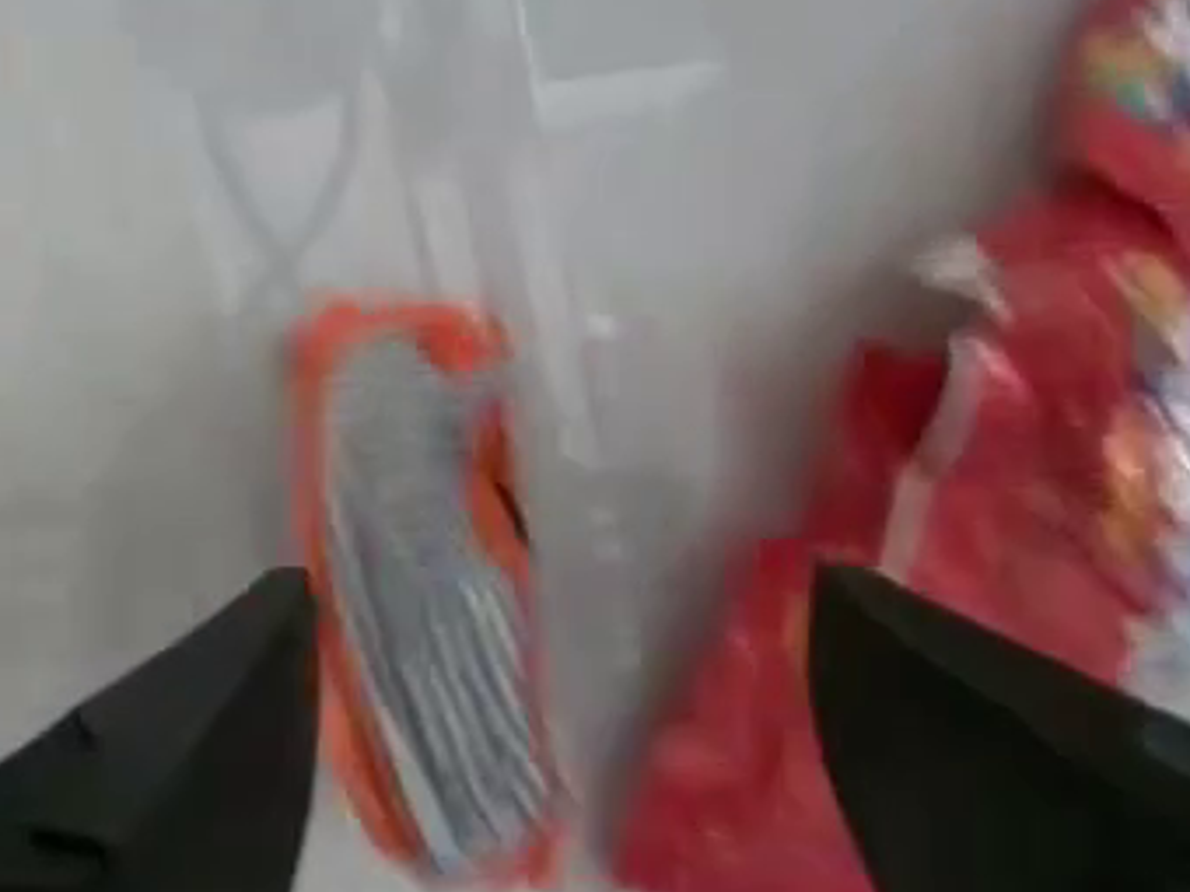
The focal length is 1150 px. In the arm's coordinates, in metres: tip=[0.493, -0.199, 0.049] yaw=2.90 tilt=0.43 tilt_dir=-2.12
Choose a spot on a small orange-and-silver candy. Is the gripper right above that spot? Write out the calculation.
Small orange-and-silver candy: at (418, 634)
Spot straight below the gripper: (523, 604)
Gap right in the picture: about -0.013 m
Gap up in the picture: about -0.003 m
Picture right, in the arm's axes = (cos(yaw), sin(yaw)) = (cos(2.90), sin(2.90)) = (-0.971, 0.239)
Picture up, in the arm's axes = (-sin(yaw), cos(yaw)) = (-0.239, -0.971)
Move = gap right * picture right + gap up * picture up = -0.013 * (-0.971, 0.239) + (-0.003) * (-0.239, -0.971) = (0.013, 0.000) m
New position = tip + move = (0.493, -0.199) + (0.013, 0.000) = (0.506, -0.199) m
Distance to move = sqrt(0.013^2 + 0.000^2) = 0.013 m
Lined up (within 0.02 m)? 0.013 < 0.02, so yes
